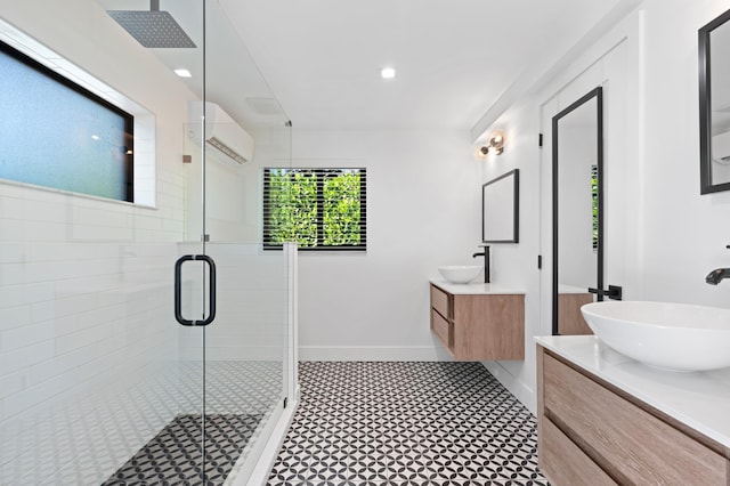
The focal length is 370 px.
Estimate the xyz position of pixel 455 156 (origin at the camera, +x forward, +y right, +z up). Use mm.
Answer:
(3975, 968, 919)

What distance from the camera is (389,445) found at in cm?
229

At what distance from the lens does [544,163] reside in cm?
259

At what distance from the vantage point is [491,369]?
350 centimetres

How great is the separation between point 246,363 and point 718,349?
190 cm

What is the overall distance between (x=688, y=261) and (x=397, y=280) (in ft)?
8.93

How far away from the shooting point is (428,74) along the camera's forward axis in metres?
2.68

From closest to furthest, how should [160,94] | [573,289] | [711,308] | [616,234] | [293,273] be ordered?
[711,308]
[160,94]
[616,234]
[573,289]
[293,273]

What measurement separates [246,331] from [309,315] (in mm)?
2005

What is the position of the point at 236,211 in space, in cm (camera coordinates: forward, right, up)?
(189, -65, 16)

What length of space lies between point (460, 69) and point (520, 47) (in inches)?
16.5

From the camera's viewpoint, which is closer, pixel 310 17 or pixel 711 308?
pixel 711 308

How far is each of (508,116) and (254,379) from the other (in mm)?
2780

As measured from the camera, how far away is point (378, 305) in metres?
3.99

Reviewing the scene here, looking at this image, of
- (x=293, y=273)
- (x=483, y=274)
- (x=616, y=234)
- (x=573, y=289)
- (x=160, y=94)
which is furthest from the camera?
(x=483, y=274)

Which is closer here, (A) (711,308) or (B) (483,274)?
(A) (711,308)

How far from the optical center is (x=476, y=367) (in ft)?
12.1

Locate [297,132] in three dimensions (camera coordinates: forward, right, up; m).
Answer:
(3.97, -0.72, 1.17)

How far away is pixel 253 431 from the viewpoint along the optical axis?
2020 millimetres

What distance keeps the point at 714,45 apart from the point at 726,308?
0.92 m

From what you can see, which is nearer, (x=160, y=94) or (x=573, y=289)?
(x=160, y=94)

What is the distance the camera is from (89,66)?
124cm

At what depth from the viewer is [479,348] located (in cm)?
290
